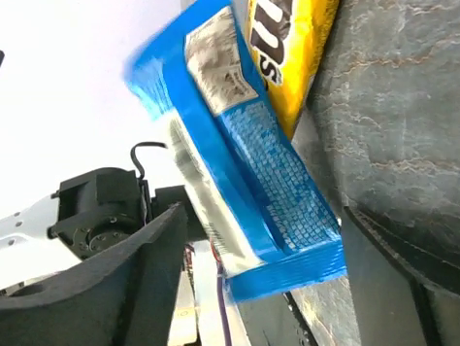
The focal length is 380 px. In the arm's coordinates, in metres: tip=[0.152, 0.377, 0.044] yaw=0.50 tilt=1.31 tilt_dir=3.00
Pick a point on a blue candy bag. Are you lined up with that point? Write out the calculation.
Blue candy bag: pixel (270, 224)
Where the gripper would land if lowered vertically: (281, 211)
Gap right in the image ≈ -0.002 m
Gap up in the image ≈ -0.006 m
Image right, in the arm's axes = (cos(yaw), sin(yaw)) = (cos(0.50), sin(0.50)) = (0.878, 0.479)
Image up, in the arm's axes = (-sin(yaw), cos(yaw)) = (-0.479, 0.878)
Move = gap right × image right + gap up × image up = -0.002 × (0.878, 0.479) + (-0.006) × (-0.479, 0.878) = (0.001, -0.006) m
Goal = tip + move = (0.152, 0.377) + (0.001, -0.006) = (0.153, 0.371) m
Distance to move = √(0.001² + (-0.006)²) = 0.006 m
Lined up (within 0.02 m)? 0.006 < 0.02, so yes
